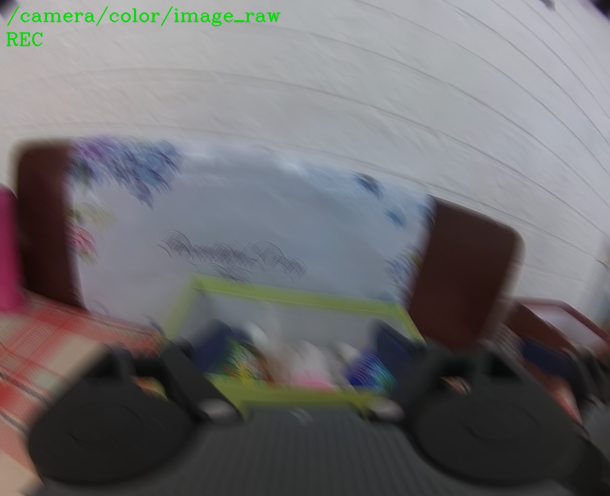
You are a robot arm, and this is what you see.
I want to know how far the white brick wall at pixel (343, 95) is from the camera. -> 302 mm.
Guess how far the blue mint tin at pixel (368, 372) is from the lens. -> 276 mm.
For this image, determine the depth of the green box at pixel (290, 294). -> 351 mm.
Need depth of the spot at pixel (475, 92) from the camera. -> 302 mm.
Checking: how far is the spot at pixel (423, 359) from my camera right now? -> 84 mm.
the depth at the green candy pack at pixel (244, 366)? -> 282 mm.
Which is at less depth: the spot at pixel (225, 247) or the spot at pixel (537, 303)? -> The spot at pixel (225, 247).
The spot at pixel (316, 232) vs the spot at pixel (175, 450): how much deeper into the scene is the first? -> 291 mm.
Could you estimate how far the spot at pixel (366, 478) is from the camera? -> 39 mm.
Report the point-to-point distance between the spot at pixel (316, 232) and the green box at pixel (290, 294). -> 83 mm.
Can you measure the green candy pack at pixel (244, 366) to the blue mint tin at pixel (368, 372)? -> 131 mm.
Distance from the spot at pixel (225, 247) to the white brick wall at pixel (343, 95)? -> 234 mm.
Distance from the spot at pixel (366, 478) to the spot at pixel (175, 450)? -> 37 mm.
